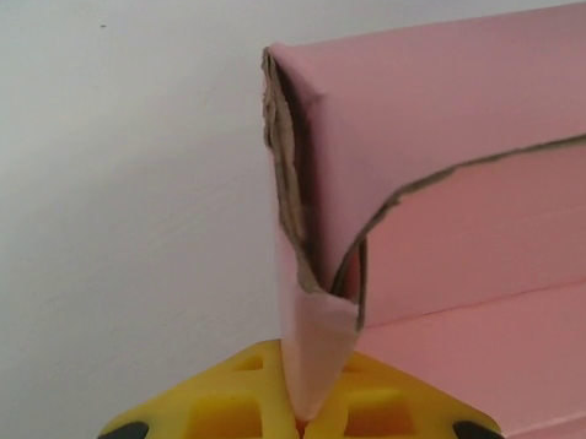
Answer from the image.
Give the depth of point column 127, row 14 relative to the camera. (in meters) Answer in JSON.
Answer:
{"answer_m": 0.234}
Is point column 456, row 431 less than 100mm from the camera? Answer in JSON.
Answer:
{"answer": true}
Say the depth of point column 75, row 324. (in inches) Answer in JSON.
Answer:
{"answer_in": 5.9}
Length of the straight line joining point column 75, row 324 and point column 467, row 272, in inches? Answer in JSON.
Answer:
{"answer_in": 4.8}
